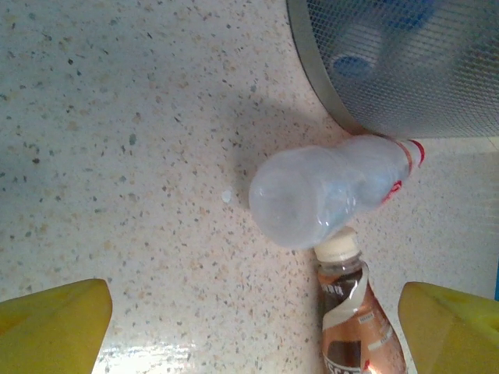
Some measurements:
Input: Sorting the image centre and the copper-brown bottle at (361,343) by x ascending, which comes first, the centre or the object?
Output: the centre
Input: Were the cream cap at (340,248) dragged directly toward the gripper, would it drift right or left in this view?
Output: left
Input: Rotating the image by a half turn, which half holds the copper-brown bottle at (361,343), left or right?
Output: left
